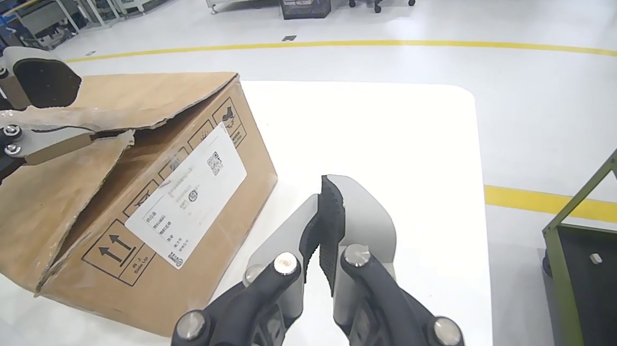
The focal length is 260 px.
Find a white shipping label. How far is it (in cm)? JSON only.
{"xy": [179, 212], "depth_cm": 23.0}
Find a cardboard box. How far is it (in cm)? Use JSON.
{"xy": [129, 228], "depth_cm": 18.9}
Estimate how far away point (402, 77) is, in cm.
164.7
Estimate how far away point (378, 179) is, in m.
0.363
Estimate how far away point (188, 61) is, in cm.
231.5
